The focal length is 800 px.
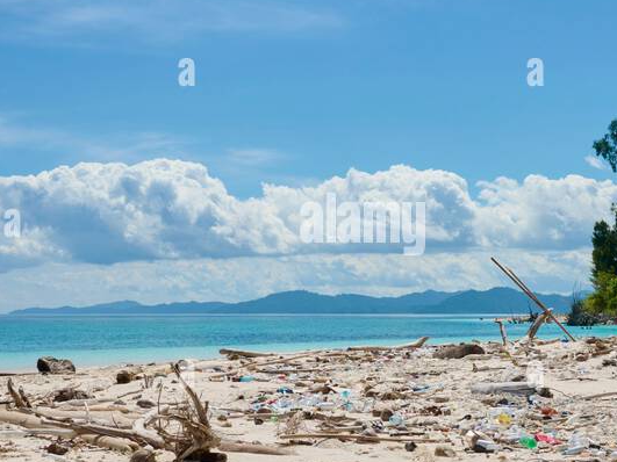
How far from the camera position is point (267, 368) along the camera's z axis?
19.0 metres

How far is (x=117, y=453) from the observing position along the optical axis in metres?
8.80

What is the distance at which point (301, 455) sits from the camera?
8.17 meters

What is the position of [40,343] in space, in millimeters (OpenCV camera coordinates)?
(-15386, 6563, 46799)

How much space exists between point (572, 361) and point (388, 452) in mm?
10800

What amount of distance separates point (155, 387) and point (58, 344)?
106 feet

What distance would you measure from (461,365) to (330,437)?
9.82 metres

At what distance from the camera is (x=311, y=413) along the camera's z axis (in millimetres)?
10748

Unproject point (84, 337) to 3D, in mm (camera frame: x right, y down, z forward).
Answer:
(-15527, 7523, 56385)

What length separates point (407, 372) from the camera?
1717 centimetres

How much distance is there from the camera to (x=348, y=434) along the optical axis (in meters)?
9.03

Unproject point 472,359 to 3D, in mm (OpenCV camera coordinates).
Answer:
(4139, 3250, 19646)

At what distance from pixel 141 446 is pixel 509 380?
7.23 meters

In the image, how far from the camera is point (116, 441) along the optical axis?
29.9 ft

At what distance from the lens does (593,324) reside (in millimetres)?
51860

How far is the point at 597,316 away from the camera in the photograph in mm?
55427

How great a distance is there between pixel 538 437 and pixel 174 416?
411cm
